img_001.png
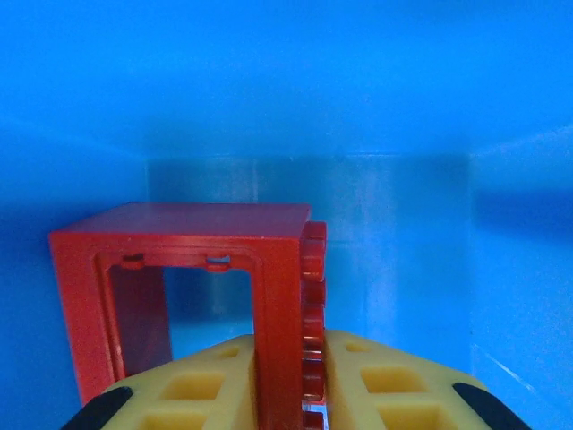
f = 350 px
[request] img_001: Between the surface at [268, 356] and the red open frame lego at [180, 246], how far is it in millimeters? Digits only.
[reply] 31
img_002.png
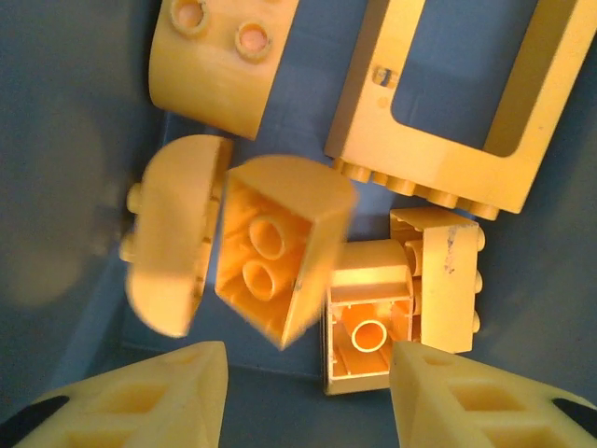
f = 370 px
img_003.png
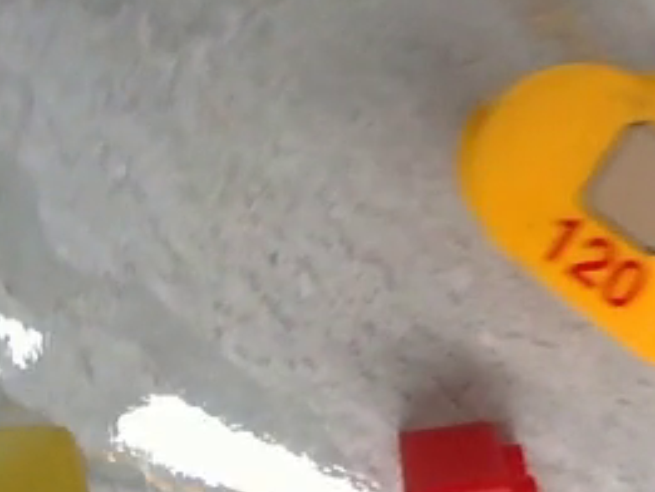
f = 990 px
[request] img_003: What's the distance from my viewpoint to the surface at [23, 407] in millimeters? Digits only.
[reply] 209
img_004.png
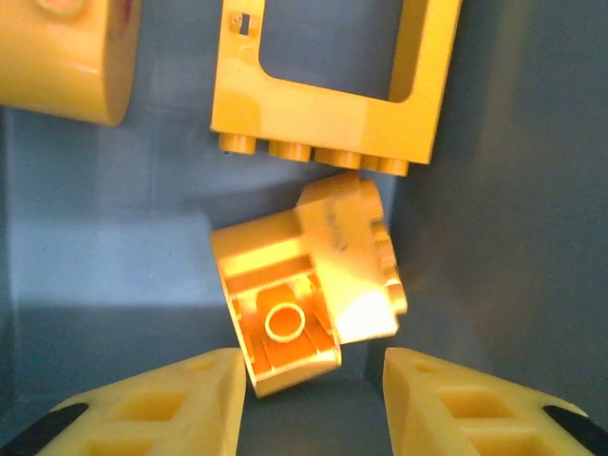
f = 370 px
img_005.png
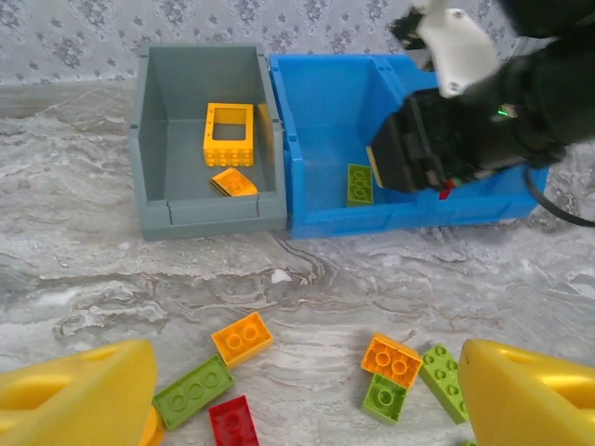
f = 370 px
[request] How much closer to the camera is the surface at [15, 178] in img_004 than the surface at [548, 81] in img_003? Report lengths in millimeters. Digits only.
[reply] 58
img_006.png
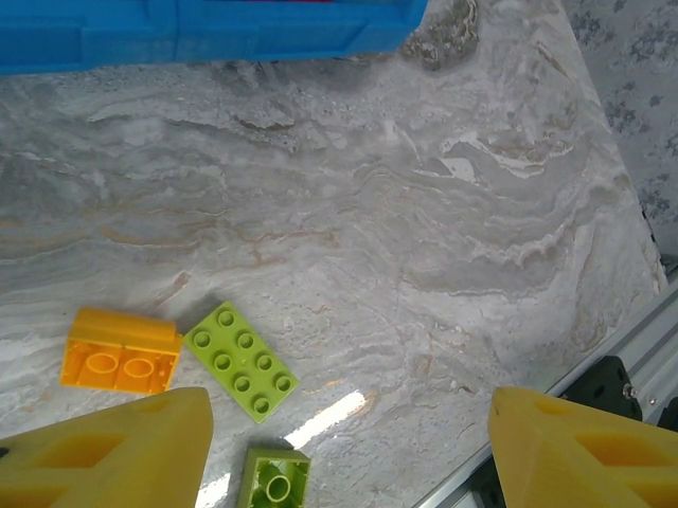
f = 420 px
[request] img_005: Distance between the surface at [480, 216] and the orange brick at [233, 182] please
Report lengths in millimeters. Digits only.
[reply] 301
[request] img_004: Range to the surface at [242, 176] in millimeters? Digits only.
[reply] 127
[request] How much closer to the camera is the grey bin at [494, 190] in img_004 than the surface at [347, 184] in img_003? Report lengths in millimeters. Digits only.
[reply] 99
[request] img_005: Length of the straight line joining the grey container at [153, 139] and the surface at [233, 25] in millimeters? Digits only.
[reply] 303
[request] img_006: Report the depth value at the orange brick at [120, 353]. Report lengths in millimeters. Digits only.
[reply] 192
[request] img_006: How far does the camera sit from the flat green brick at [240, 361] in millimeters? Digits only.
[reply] 224
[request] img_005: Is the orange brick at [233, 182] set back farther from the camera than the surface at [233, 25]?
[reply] no
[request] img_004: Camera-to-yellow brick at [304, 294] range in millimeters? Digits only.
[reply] 125
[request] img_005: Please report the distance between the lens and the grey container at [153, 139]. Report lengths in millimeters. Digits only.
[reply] 426
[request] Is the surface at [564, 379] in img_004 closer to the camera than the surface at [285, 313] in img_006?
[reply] yes
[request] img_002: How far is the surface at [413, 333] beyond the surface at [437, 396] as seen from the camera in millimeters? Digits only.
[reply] 69
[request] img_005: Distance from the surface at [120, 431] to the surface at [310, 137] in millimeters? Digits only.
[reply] 502
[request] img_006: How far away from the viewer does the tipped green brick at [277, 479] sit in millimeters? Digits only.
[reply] 228
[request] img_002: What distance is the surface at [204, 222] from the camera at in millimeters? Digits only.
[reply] 107
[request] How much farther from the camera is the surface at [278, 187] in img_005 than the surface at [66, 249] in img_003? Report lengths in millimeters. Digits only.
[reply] 182
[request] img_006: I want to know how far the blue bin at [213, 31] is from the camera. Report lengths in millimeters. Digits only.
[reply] 210
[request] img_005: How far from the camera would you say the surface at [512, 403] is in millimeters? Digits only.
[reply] 70
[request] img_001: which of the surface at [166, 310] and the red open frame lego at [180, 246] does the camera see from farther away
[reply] surface at [166, 310]
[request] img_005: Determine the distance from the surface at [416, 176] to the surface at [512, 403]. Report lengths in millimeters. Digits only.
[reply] 206
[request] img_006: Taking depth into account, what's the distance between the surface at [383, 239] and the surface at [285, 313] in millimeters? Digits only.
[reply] 89
